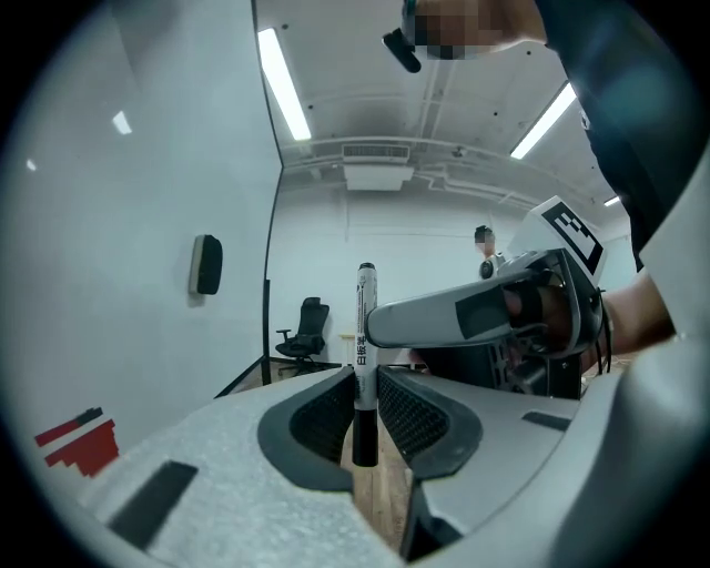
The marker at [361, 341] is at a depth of 0.11 m.
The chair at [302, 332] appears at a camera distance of 2.19 m.
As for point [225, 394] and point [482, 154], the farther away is point [482, 154].
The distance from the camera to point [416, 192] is 2.57 m.
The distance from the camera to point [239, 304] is 0.43 m.
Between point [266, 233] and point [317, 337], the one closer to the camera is point [266, 233].
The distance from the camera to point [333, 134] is 1.93 m.
